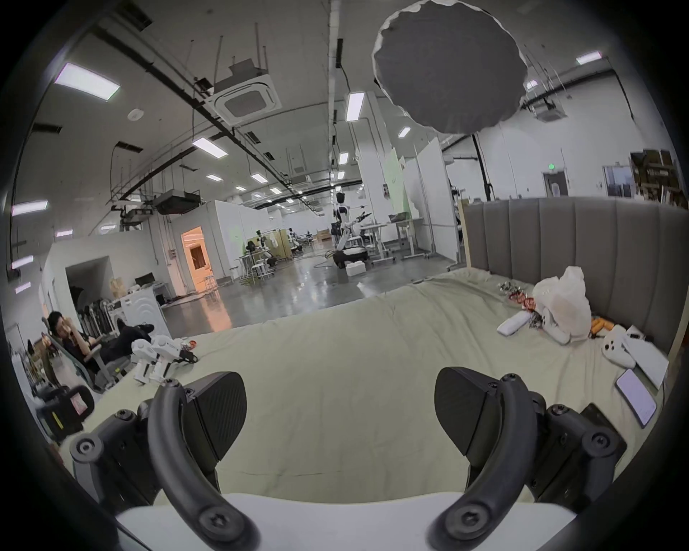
If I drew a straight line from pixel (291, 104) to pixel (309, 121), how long would it be, in millimeters? A rough figure will do. -> 1006 millimeters.
At what distance from the camera does pixel (415, 368) appear, in millimeters? A rough figure will do. -> 451 millimeters.
Compare the depth of pixel (225, 383) and pixel (291, 104); which is closer to the camera? -> Pixel (225, 383).
Please compute the straight-line distance between pixel (231, 162) and pixel (489, 235). Report lengths in millimeters. A rough figure will do. -> 7737 millimeters.
hey which is further back, pixel (403, 333) or pixel (489, 235) -> Pixel (489, 235).
how far away is pixel (309, 121) from the camera in this shot
Report lengths in millimeters. A rough figure will do. -> 5323 millimeters.
